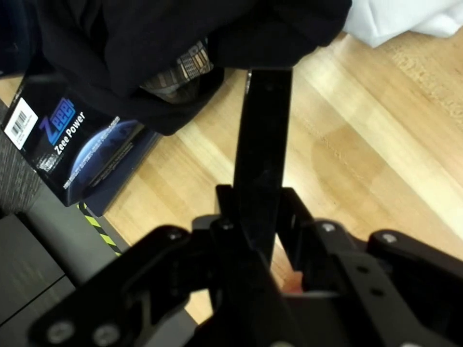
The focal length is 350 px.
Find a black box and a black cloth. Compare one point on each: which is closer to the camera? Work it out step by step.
Black box: at (84, 147), depth ≈ 37.0 cm
Black cloth: at (114, 40), depth ≈ 25.6 cm
Depths: 25.6 < 37.0
Answer: black cloth
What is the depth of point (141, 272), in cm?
9.8
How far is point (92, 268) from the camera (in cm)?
229.8
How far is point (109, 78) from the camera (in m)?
0.272
